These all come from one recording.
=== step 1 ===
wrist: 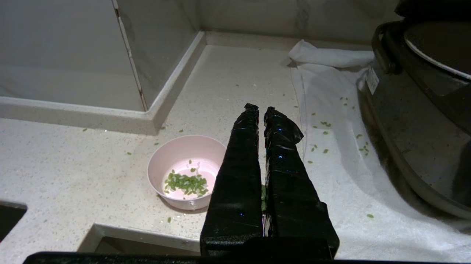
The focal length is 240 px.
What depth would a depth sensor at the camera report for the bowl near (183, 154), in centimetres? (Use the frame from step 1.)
39.6 cm

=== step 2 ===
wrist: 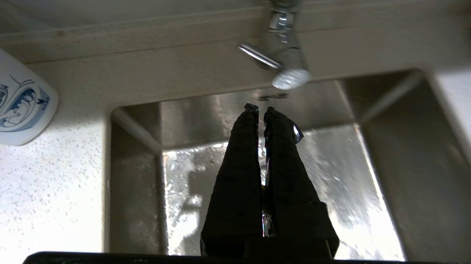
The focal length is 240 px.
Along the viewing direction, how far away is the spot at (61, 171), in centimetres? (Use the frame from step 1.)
38.1 cm

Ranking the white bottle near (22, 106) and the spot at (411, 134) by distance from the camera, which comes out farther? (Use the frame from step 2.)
The spot at (411, 134)

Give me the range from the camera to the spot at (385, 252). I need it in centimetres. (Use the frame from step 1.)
29.8 cm

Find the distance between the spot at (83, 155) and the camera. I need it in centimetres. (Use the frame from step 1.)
40.4 cm

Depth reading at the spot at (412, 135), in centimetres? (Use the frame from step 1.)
32.4 cm

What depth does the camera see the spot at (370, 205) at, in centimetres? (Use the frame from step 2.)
50.4 cm

